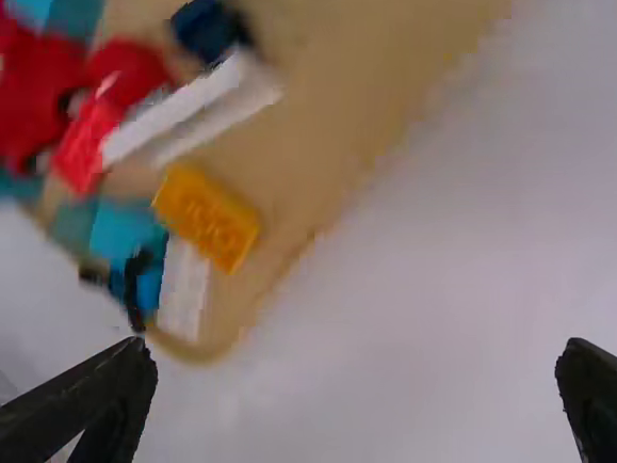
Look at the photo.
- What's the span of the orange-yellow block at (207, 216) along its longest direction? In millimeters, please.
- 69mm
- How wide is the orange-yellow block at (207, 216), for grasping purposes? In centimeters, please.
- 4.0cm
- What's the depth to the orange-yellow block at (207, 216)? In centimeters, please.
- 24.7cm
